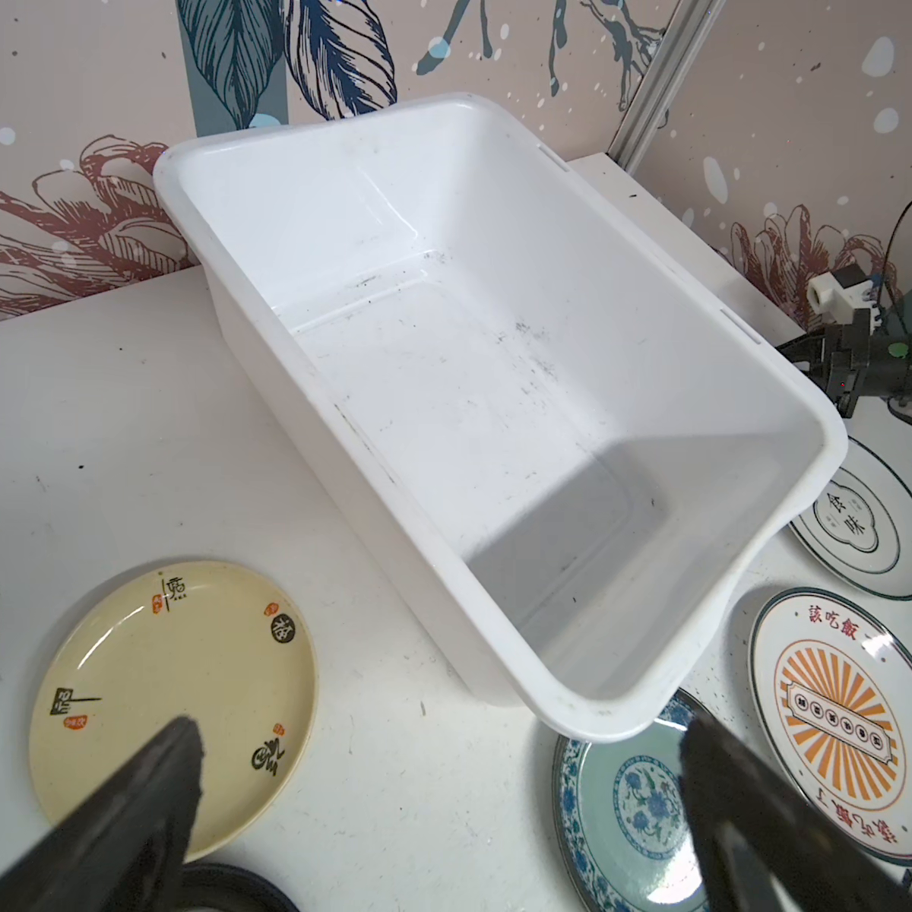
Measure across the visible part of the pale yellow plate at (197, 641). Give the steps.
Real size ≈ 15.2 cm
Edge pixels: (50, 668), (307, 739)
Size in pixels = √((307 - 50)² + (739 - 668)²) = 267 px
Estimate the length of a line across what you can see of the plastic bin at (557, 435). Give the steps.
Real size ≈ 42.3 cm
Edge pixels: (197, 139), (725, 611)
Size in pixels = √((725 - 197)² + (611 - 139)²) = 708 px
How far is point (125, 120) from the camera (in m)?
0.39
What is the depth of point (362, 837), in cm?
29.9
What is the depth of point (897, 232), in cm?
61.2
